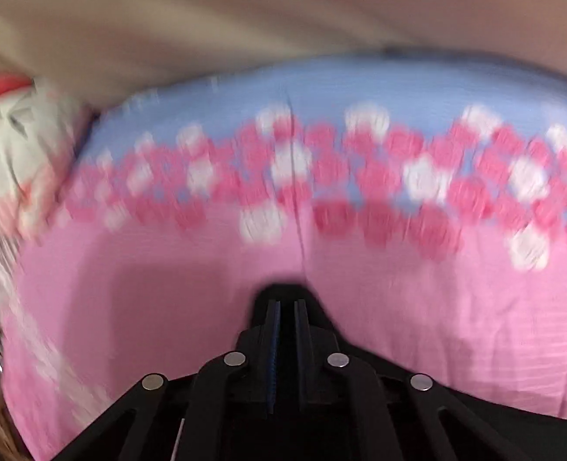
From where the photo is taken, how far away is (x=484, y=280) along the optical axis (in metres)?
0.14

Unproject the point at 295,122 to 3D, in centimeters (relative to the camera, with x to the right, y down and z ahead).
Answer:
(1.2, -10.9, 25.6)

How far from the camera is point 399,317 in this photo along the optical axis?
15.1cm

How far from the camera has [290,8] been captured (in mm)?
181

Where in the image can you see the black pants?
[285,292]

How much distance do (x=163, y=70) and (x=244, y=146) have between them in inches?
7.82

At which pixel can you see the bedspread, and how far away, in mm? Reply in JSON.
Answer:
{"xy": [464, 312], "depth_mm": 136}

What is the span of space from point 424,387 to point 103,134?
24.39 inches

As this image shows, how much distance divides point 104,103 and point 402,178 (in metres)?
0.54

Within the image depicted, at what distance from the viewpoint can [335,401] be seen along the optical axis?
0.205ft

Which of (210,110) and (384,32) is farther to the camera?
(210,110)

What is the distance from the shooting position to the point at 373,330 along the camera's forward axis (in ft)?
0.50

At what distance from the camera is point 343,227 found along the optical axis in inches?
7.52

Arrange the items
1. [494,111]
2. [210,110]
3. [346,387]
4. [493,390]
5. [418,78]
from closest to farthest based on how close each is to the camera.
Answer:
[346,387] → [493,390] → [494,111] → [418,78] → [210,110]

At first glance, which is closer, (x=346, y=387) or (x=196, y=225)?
(x=346, y=387)

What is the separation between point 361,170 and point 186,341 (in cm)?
19.6

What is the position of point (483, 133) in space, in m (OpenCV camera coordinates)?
(0.176, -0.088, 0.178)

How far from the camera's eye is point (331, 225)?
19.5 centimetres

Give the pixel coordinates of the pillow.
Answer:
(6, 159)

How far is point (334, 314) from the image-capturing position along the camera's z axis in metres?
0.17
